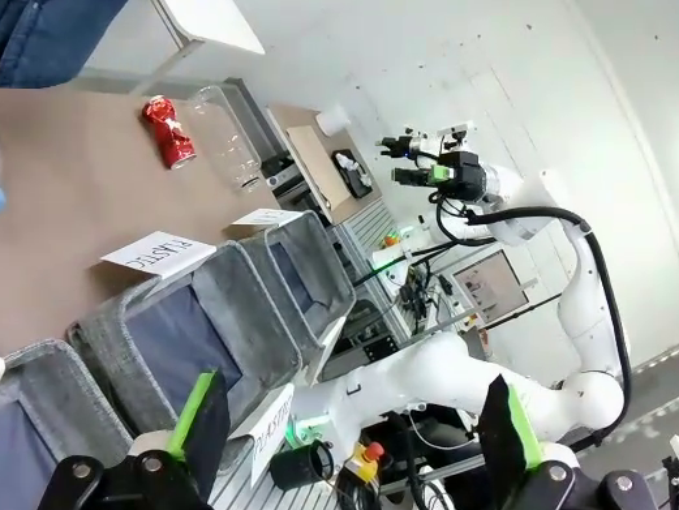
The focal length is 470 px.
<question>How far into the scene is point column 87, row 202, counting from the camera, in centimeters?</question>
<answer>approximately 61.3 cm</answer>
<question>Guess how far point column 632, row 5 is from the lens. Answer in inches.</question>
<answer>approximately 87.2 in</answer>
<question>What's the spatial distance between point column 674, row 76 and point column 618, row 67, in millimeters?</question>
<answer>approximately 573 mm</answer>
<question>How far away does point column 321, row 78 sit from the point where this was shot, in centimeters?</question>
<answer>approximately 335.2 cm</answer>
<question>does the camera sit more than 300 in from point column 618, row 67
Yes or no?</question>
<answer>no</answer>
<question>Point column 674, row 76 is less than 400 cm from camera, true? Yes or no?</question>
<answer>yes</answer>
